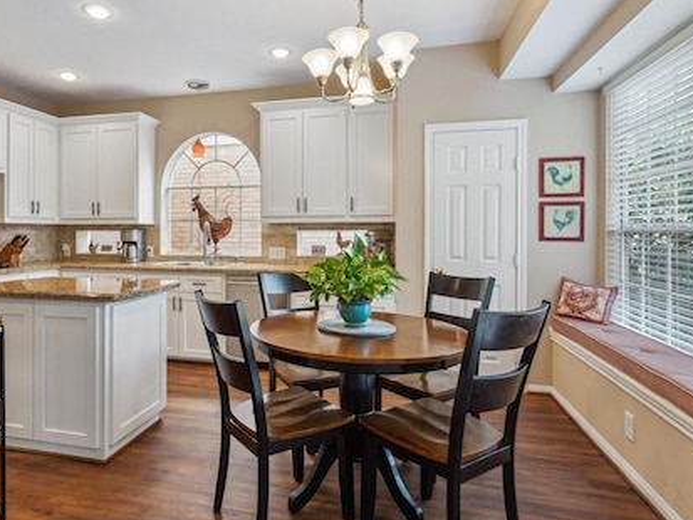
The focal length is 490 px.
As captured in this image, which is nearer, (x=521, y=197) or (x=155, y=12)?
(x=155, y=12)

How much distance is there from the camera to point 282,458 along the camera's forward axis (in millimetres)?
2777

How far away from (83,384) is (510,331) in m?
2.12

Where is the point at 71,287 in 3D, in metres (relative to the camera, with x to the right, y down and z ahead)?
(-1.59, 0.16, 2.64)

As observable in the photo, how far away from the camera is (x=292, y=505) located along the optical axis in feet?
7.26

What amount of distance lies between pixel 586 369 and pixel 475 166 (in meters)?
1.61

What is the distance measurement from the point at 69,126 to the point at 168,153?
1065 mm

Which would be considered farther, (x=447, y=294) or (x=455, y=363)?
(x=447, y=294)

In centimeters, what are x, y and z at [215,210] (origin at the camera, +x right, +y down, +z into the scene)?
(-142, -53, 508)

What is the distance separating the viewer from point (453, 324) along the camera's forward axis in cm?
290

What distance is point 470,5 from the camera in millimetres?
3227

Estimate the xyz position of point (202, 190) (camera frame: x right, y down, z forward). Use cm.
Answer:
(-158, -76, 510)

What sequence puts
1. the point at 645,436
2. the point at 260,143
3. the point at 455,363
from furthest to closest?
1. the point at 260,143
2. the point at 645,436
3. the point at 455,363

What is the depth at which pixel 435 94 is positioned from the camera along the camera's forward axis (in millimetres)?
3979

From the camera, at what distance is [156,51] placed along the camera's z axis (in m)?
3.65

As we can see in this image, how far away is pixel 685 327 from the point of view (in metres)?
2.88

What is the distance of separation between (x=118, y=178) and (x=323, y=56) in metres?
3.26

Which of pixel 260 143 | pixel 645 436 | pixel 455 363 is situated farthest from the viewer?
pixel 260 143

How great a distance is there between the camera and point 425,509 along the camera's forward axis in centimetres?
236

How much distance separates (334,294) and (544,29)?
2.08 metres

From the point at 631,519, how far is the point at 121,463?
2400 mm

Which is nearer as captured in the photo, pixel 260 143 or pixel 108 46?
pixel 108 46

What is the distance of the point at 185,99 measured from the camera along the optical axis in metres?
4.93
